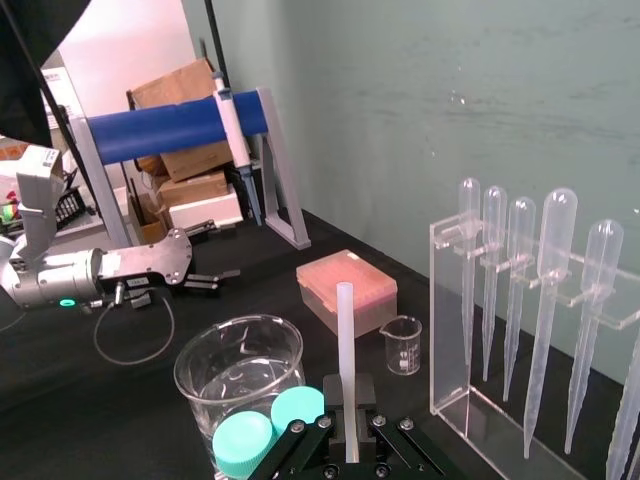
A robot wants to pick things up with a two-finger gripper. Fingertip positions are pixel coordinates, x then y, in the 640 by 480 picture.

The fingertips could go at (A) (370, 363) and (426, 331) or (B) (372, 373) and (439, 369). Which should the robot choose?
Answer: A

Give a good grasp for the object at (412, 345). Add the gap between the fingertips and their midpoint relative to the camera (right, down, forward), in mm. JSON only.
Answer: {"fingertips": [[371, 349], [431, 348]], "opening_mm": 63, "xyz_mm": [82, 109, 417]}

